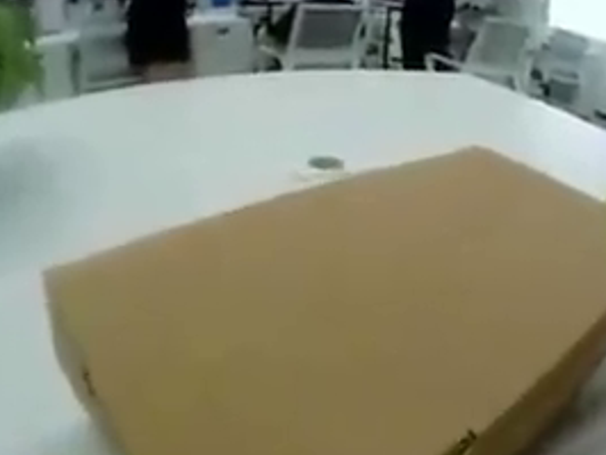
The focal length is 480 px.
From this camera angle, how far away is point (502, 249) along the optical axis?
0.190 m

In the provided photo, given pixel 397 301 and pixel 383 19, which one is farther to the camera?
pixel 383 19

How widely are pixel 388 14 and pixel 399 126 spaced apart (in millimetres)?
3584

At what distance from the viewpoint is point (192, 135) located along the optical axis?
0.636 metres

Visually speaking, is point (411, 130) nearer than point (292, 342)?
No

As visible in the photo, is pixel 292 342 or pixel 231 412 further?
pixel 292 342

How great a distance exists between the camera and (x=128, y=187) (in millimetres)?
480

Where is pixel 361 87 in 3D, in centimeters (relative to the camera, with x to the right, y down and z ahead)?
(11.6, -28.5, 94.3)

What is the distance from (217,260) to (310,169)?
0.361m

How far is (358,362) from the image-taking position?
0.132 m

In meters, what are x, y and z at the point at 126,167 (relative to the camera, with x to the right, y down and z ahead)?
(-0.203, -0.074, 0.532)

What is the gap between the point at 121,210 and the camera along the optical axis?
0.433m

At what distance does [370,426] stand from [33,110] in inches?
38.18

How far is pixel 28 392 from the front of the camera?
0.760ft

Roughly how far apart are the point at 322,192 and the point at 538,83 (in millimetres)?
4829

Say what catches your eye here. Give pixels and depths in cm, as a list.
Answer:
- closed brown cardboard shoe box (345, 360): 13.2 cm

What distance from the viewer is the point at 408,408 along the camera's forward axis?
11.7 centimetres

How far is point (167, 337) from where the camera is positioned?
13.8 centimetres
